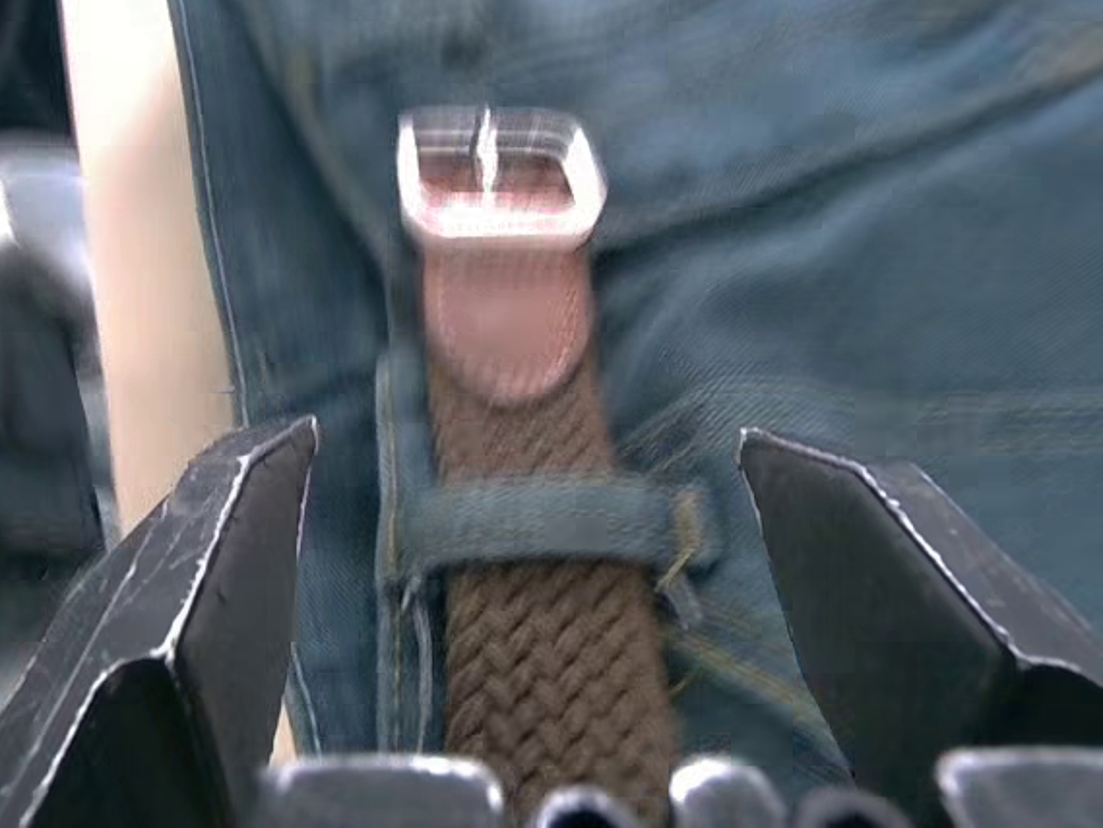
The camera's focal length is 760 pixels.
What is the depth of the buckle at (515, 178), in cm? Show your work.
True size ~ 4.7 cm
Endpoints: (397, 177), (603, 180)
Apparent size = sqrt((603 - 397)**2 + (180 - 177)**2) = 206 px
Distance from the camera = focal length * true size / apparent size = 760 * 4.7 / 206 = 17.3 cm
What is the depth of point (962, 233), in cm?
15.8
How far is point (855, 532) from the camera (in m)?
0.076
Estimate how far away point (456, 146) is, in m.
0.178
